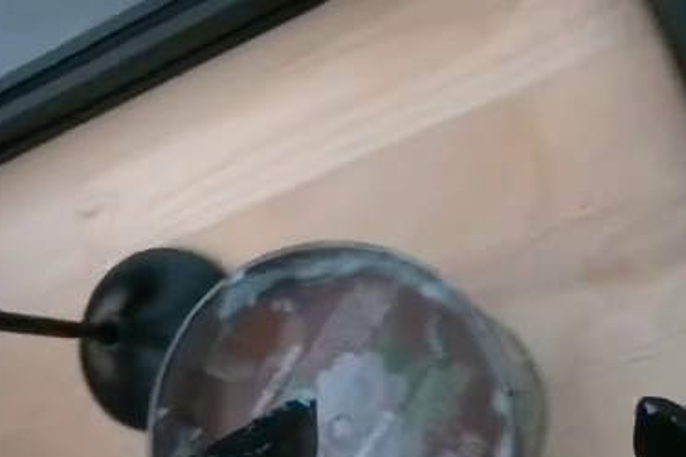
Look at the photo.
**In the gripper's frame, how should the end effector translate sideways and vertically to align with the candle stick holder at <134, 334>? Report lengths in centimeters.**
11.1 left / 2.4 down

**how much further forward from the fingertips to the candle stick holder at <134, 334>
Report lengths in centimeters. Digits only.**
9.9

